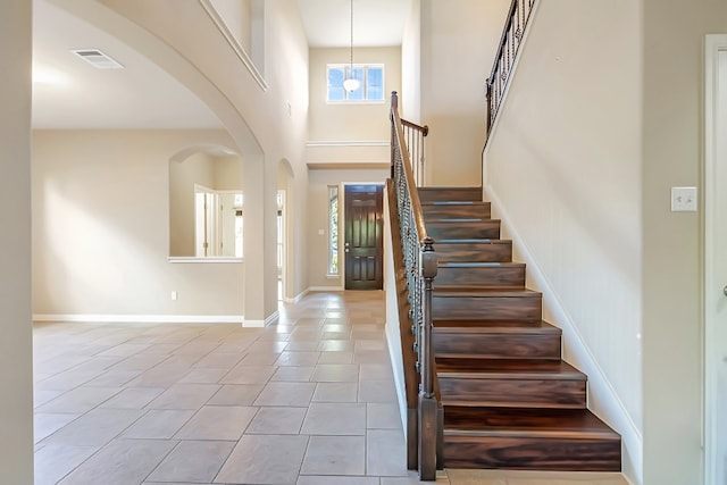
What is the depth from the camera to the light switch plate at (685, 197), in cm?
173.2
